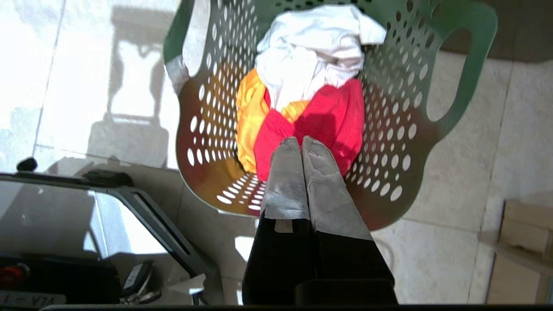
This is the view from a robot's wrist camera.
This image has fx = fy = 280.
Q: Now find how far the surface at (x=499, y=225) is from the surface at (x=65, y=16).
[A] 202.0 cm [B] 109.2 cm [C] 59.0 cm [D] 31.9 cm
A: B
Q: Now find how far the surface at (x=165, y=226) is from the surface at (x=19, y=232).
[A] 8.5 cm [B] 4.0 cm [C] 39.0 cm [D] 18.2 cm
A: D
Q: Now find how far the surface at (x=151, y=74) is from the surface at (x=489, y=125).
[A] 280.4 cm [B] 77.9 cm [C] 147.8 cm
A: B
Q: Is the surface at (x=151, y=74) located more distant from the camera compared to the surface at (x=165, y=226)?
[A] Yes [B] No
A: A
Q: Who's closer to the camera, the surface at (x=19, y=232) or the surface at (x=499, y=225)?
[A] the surface at (x=19, y=232) [B] the surface at (x=499, y=225)
A: A
Q: The surface at (x=489, y=125) — depth?
[A] 131.5 cm [B] 63.2 cm
A: B
Q: Is the surface at (x=65, y=16) more in the foreground than the surface at (x=59, y=220)?
[A] Yes [B] No
A: B
